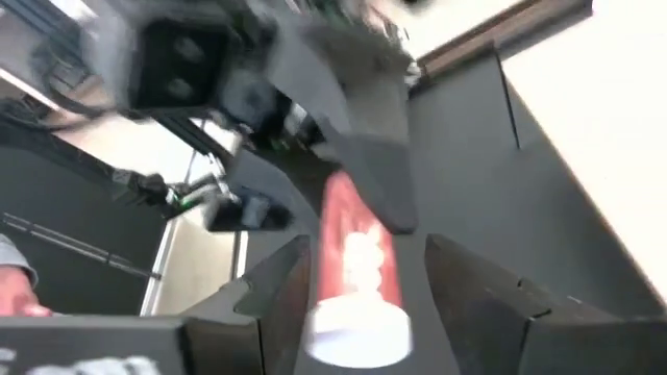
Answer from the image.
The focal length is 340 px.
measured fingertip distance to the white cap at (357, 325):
2.5cm
